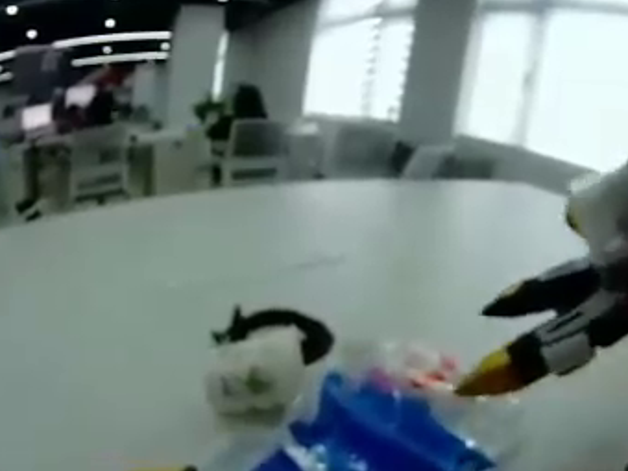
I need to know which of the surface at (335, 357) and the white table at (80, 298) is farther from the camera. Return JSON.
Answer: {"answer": "white table at (80, 298)"}
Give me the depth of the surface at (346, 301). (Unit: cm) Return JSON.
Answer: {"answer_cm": 52}
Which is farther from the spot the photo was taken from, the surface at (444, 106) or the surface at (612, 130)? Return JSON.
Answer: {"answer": "surface at (444, 106)"}
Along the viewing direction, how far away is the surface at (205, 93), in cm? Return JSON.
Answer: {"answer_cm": 545}
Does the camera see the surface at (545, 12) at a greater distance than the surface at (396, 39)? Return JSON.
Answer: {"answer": false}
